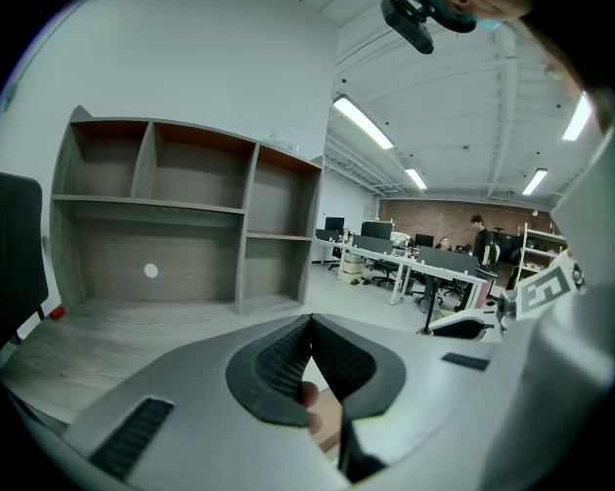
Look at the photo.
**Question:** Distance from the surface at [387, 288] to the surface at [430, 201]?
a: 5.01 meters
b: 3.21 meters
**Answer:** b

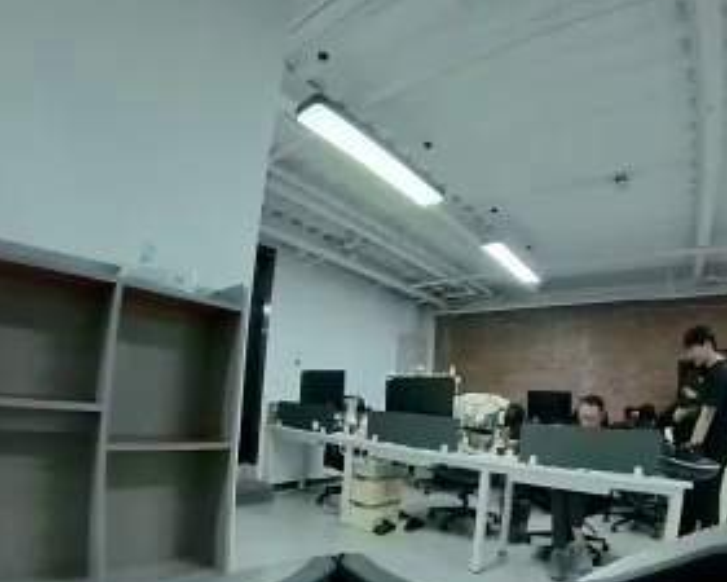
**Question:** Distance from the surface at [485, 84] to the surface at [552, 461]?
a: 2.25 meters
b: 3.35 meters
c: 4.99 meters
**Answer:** a

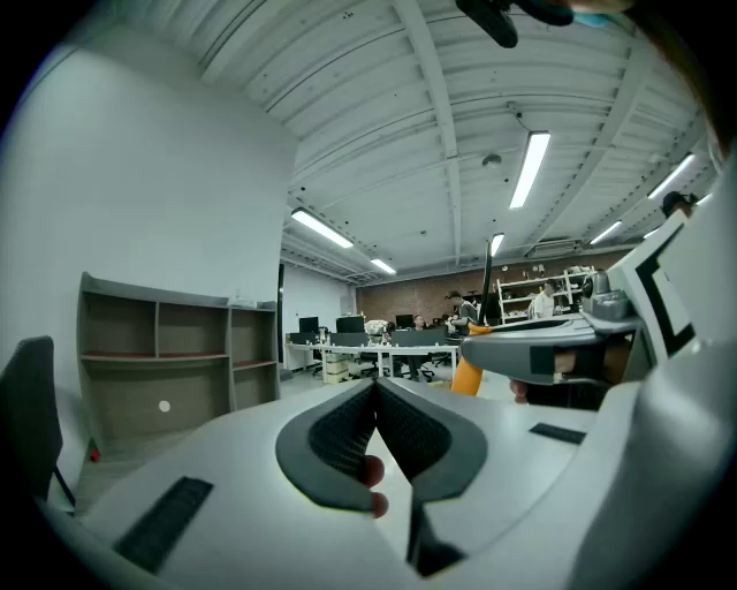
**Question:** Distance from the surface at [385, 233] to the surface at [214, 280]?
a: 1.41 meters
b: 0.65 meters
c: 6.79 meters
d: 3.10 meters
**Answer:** d

